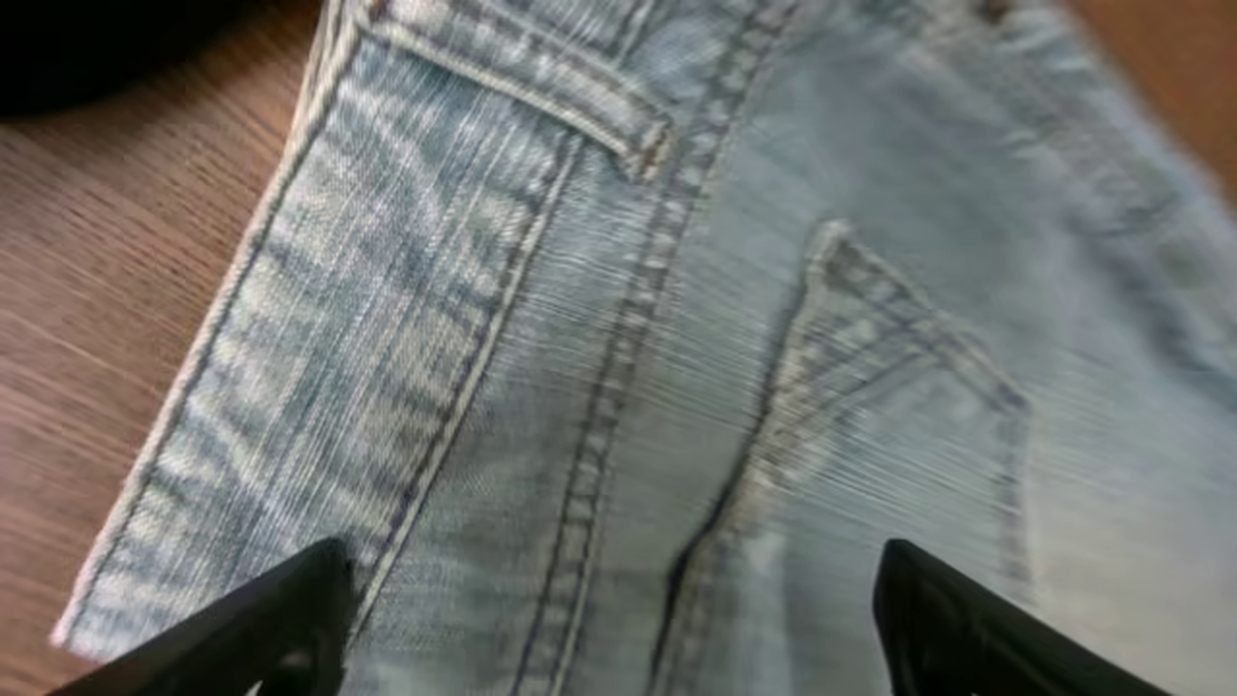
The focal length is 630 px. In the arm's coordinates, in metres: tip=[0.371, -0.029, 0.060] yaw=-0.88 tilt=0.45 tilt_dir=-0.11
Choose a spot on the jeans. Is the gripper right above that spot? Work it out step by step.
Jeans: at (727, 290)
Going straight down, the gripper lands at: (528, 441)
Offset right in the picture ≈ 0.057 m
Offset up in the picture ≈ 0.037 m
Picture right, in the arm's axes = (cos(yaw), sin(yaw)) = (cos(-0.88), sin(-0.88)) = (0.637, -0.771)
Picture up, in the arm's axes = (-sin(yaw), cos(yaw)) = (0.771, 0.637)
Move = offset right × picture right + offset up × picture up = 0.057 × (0.637, -0.771) + 0.037 × (0.771, 0.637) = (0.065, -0.020) m
Target = tip + move = (0.371, -0.029) + (0.065, -0.020) = (0.436, -0.049) m
Length of the move = √(0.065² + (-0.020)²) = 0.068 m
Lined up (within 0.02 m)? 0.068 ≥ 0.02, so no
